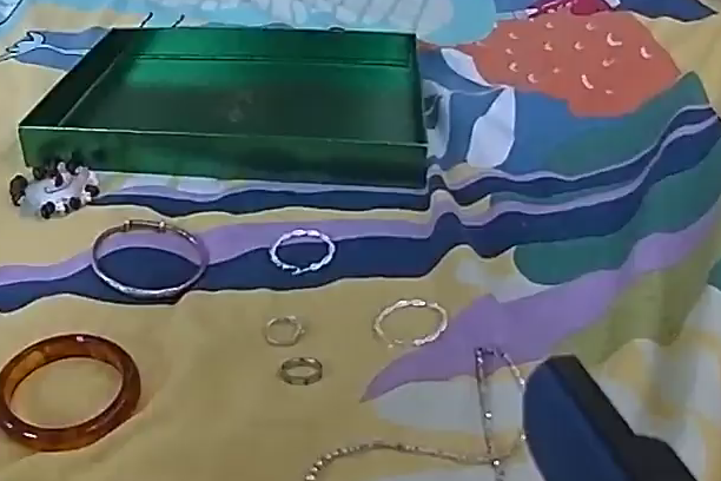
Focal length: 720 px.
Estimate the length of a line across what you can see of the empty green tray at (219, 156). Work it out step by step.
Actual size ≈ 31.6 cm
Opposite edges: (44, 96), (424, 113)
Apparent size = √((424 − 44)² + (113 − 96)²) = 380 px
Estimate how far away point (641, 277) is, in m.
0.350
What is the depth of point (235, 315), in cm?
39.3
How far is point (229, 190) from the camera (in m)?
0.502
